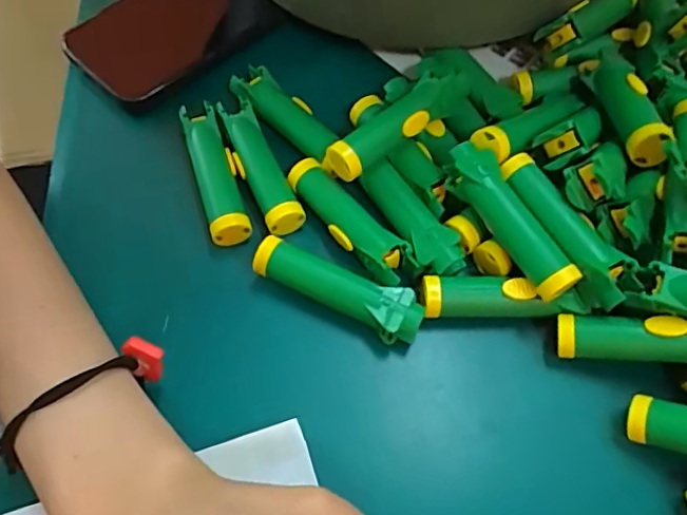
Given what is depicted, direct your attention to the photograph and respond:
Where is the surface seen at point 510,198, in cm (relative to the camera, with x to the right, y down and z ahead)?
(7.5, -2.6, 26.8)

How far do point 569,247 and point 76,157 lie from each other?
27.5 cm

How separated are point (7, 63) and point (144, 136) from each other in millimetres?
453

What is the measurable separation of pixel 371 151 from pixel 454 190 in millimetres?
44

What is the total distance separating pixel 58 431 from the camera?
208 mm

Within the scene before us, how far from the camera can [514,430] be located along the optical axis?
10.64 inches

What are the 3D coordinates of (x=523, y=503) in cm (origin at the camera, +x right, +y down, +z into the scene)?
(7.8, 10.7, 25.8)

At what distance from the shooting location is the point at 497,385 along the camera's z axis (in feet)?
0.90

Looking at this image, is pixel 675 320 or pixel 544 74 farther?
pixel 544 74

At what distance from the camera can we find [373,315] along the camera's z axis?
263mm

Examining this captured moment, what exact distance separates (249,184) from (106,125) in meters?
0.10

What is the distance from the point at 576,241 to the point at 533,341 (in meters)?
0.05

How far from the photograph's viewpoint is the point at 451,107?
0.30 m

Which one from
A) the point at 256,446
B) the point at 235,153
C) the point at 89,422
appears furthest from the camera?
the point at 235,153

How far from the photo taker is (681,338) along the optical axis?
0.25 metres

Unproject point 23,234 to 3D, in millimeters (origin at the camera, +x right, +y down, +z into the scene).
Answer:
(-136, -10, 252)

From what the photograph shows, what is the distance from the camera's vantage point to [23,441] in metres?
0.21

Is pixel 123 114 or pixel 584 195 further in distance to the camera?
pixel 123 114

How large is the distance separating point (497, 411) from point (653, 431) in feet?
0.21

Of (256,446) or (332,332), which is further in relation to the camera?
(332,332)

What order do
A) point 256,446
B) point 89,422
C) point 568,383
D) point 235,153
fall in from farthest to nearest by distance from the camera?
point 235,153
point 568,383
point 256,446
point 89,422

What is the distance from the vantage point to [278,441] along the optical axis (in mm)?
246

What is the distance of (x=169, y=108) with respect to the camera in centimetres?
32.7
